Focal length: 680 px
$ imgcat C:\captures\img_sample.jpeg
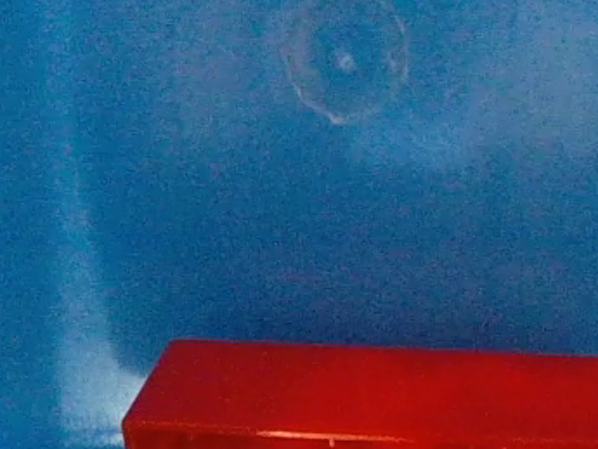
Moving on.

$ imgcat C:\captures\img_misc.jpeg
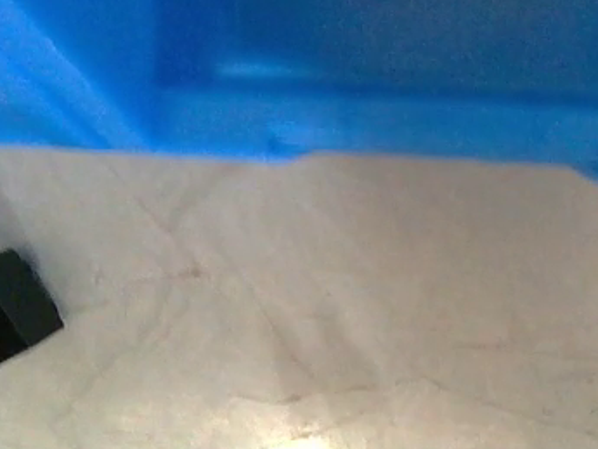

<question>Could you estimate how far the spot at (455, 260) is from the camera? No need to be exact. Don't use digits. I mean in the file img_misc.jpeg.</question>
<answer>Two hundred nine millimetres</answer>
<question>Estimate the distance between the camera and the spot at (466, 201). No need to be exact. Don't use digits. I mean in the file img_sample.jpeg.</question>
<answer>Ninety-six millimetres</answer>
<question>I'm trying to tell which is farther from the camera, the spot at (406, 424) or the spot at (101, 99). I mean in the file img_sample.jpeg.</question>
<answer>The spot at (101, 99)</answer>
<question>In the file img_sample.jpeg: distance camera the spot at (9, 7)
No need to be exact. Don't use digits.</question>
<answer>Ninety-seven millimetres</answer>
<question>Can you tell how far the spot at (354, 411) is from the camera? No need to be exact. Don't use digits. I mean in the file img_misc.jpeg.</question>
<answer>Two hundred twenty-nine millimetres</answer>
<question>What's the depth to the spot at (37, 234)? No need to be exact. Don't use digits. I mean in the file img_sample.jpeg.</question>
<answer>One hundred seven millimetres</answer>
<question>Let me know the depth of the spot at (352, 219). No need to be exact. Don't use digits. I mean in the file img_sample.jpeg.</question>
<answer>Ninety-nine millimetres</answer>
